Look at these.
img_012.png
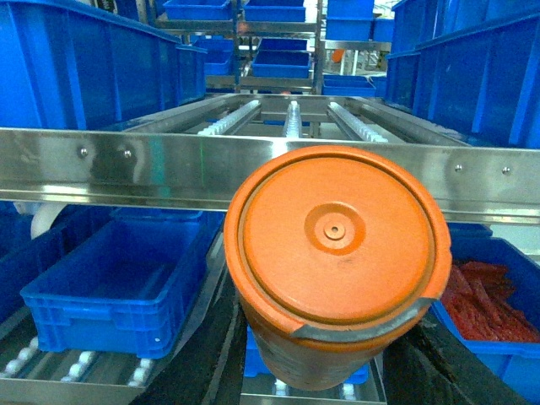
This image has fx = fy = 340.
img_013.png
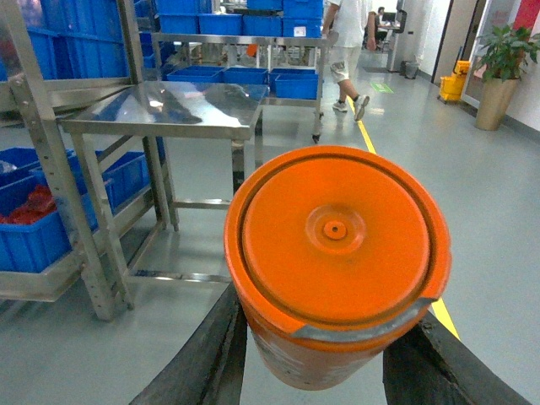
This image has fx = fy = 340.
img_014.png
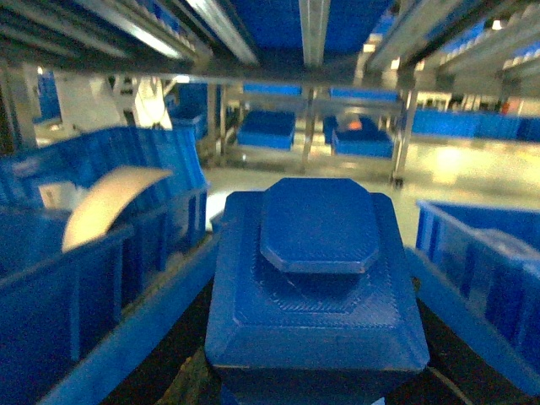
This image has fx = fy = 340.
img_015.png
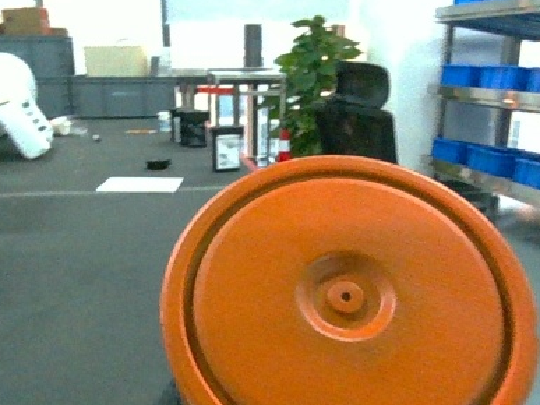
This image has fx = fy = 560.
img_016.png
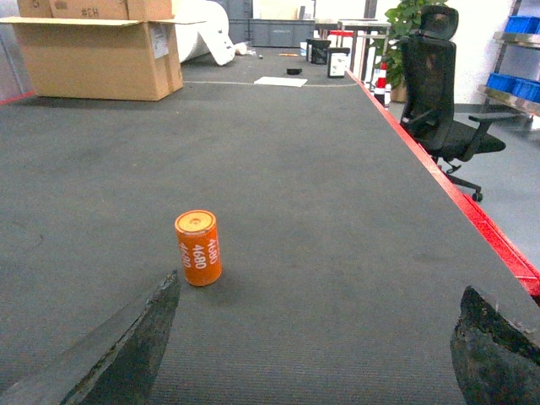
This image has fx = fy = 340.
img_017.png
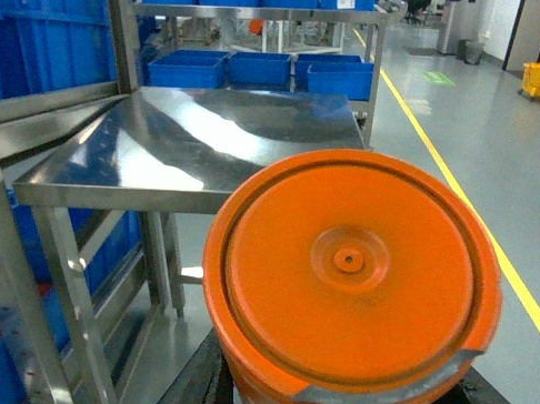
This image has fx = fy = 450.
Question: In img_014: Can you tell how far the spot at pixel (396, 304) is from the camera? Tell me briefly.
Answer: I'd estimate 6.4cm.

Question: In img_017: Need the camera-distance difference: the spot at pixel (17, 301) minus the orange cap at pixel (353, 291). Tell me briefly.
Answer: Just about 60.5cm.

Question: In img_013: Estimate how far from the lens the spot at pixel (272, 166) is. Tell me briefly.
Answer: 7.3cm from the camera.

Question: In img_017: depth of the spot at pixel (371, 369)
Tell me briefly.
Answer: That's 6.0cm.

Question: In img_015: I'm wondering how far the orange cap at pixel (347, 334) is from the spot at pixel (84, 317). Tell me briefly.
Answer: 76.8cm or so.

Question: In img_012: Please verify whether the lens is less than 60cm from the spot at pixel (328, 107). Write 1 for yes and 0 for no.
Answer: 0

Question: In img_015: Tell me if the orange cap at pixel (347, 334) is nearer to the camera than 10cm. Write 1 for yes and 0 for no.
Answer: 1

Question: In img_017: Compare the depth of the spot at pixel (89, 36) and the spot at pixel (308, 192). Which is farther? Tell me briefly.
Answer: The spot at pixel (89, 36) is more distant.

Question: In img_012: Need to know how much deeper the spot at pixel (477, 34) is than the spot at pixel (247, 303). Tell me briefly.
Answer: 44.2cm, approximately.

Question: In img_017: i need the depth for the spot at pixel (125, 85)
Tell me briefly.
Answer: The spot at pixel (125, 85) sits about 114.5cm away.

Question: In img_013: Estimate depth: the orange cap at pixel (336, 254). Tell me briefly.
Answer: 6.4cm or so.

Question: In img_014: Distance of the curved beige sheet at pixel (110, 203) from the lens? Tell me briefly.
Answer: About 52.3cm.

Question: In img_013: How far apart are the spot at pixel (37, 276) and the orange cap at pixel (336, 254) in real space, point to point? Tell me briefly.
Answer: It's about 120.2cm.

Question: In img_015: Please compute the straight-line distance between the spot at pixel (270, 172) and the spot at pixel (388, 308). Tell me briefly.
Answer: That's roughly 2.2cm.

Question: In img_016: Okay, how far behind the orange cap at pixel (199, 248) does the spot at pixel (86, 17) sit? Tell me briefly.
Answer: The spot at pixel (86, 17) is farther by 70.7cm.

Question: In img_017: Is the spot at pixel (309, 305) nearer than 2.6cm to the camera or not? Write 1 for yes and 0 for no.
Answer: 0

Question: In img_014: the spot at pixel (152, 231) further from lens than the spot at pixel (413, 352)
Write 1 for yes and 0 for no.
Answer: 1

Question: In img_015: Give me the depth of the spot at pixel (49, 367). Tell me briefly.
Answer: 63.7cm.

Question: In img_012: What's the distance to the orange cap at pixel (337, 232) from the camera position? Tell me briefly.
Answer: Roughly 6.7cm.

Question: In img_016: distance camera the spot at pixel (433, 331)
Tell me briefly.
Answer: Somewhere near 36.1cm.

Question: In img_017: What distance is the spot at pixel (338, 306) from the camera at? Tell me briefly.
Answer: Close to 6.4cm.

